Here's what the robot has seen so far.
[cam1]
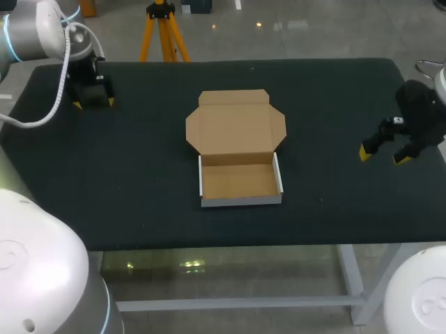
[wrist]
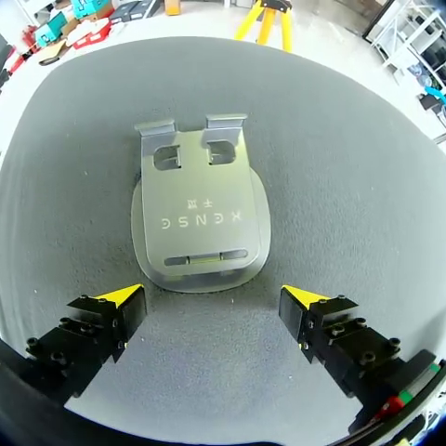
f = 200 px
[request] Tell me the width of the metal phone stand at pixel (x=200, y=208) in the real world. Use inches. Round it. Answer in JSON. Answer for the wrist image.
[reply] {"estimate_in": 3}
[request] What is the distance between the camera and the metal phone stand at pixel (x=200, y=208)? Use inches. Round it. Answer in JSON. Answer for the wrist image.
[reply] {"estimate_in": 4}
